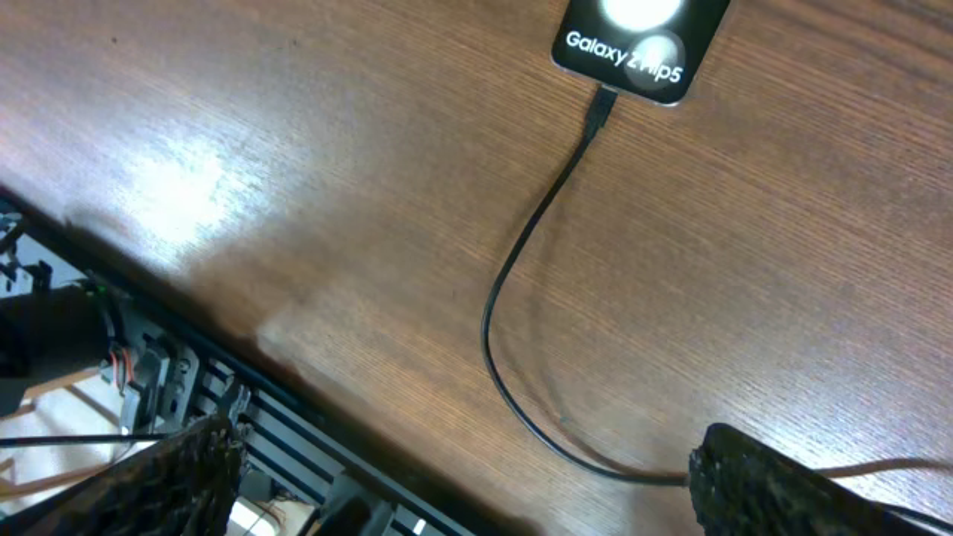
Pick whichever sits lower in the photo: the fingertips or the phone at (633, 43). the fingertips
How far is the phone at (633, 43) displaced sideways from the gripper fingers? 0.078m right
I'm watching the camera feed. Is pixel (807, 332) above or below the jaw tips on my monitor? above
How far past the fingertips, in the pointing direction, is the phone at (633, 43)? 0.188m
